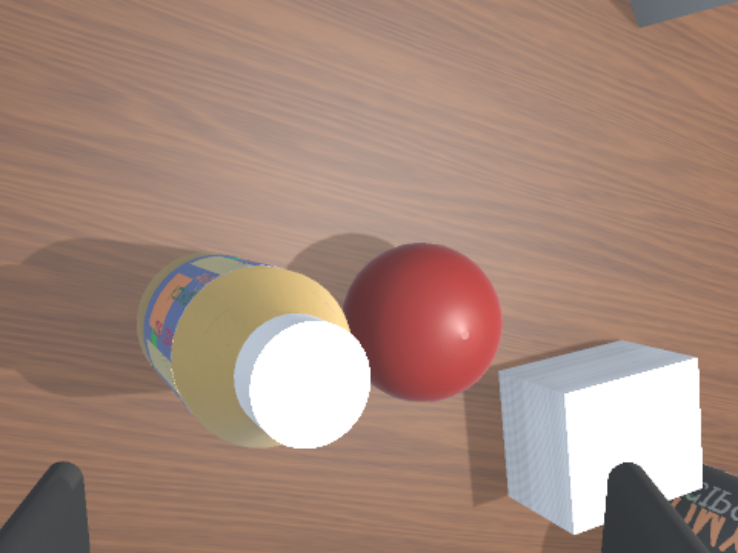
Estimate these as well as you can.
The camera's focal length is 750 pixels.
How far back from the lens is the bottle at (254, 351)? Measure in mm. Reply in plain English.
Along the camera's viewing axis, the bottle at (254, 351) is 170 mm out.

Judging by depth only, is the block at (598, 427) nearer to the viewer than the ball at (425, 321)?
No

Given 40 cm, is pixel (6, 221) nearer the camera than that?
Yes

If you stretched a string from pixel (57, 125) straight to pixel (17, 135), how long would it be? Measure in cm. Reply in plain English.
The distance from pixel (57, 125) to pixel (17, 135) is 1.3 cm.

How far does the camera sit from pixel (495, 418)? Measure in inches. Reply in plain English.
The z-distance from the camera to pixel (495, 418) is 12.7 in.

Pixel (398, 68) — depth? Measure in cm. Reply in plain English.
Pixel (398, 68) sits 28.7 cm from the camera.

